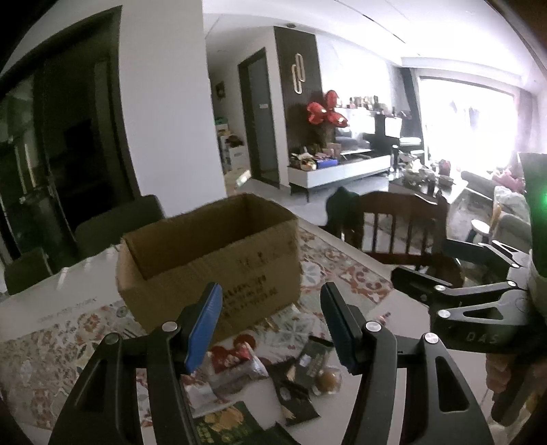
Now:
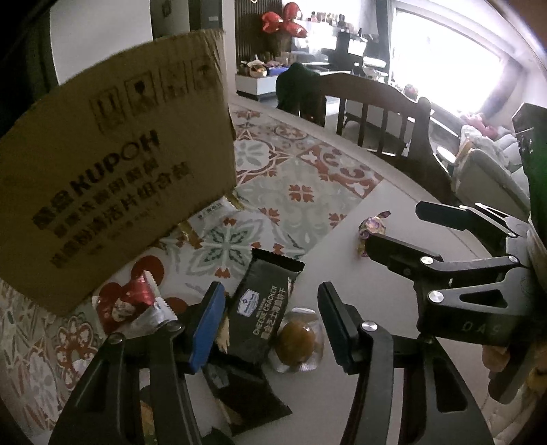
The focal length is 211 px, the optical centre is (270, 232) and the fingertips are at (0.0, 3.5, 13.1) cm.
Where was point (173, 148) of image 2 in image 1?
[271, 281]
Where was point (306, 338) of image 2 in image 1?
[332, 379]
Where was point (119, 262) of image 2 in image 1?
[227, 335]
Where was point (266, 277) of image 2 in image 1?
[315, 349]
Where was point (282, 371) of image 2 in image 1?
[318, 395]
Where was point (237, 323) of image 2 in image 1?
[299, 369]
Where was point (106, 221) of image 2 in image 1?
[230, 314]
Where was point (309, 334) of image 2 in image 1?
[334, 377]
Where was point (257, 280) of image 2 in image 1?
[310, 350]
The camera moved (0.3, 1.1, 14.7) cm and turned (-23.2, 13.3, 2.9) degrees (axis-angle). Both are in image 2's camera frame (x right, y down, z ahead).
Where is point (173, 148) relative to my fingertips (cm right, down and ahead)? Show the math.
Same point in image 1: (271, 281)
Lens distortion: too large to triangulate
Depth ≈ 12.4 cm
Right of the camera ≈ -6.6 cm
Down from the camera ≈ -5.7 cm
From the fingertips = (right, down, depth) − fingertips = (-6.6, -5.7, 12.4) − (0.0, 3.5, 13.1) = (-6.6, -9.2, -0.7) cm
Between the fingers? no
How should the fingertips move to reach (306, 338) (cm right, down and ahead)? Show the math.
Same point in image 1: (332, 379)
Lens distortion: too large to triangulate
Depth ≈ 11.5 cm
Right of the camera ≈ 2.1 cm
Down from the camera ≈ 6.4 cm
From the fingertips = (right, down, depth) − fingertips = (2.1, 6.4, 11.5) − (0.0, 3.5, 13.1) = (2.1, 2.9, -1.6) cm
Between the fingers? no
